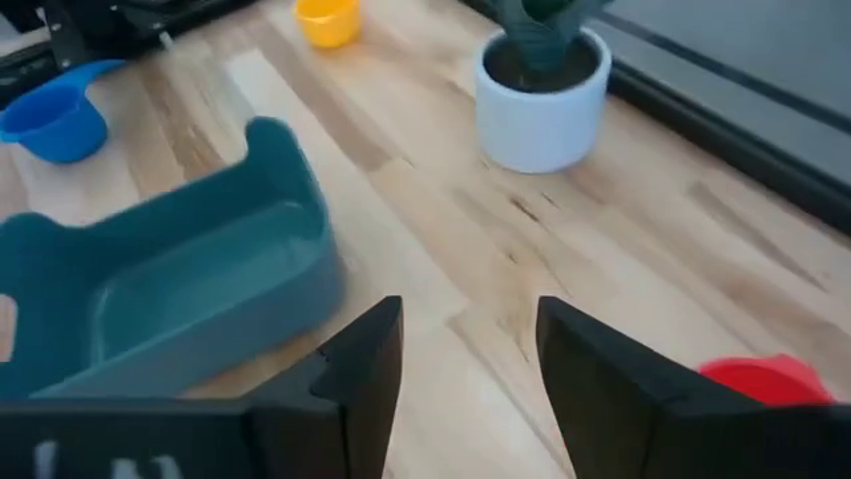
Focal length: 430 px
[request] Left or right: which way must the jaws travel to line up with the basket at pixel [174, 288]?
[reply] left
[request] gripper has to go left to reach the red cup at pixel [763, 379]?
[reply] no
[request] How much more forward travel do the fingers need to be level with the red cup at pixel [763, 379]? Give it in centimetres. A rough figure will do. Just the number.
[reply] 7
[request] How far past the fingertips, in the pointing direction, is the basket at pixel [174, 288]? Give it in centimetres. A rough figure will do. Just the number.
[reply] 19
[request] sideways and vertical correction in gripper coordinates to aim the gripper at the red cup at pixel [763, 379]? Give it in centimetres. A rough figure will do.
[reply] right 15, down 8
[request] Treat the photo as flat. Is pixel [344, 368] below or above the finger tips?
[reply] below
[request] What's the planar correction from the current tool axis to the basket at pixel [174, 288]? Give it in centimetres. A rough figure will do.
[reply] left 20, down 9
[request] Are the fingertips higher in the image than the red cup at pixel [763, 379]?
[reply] yes
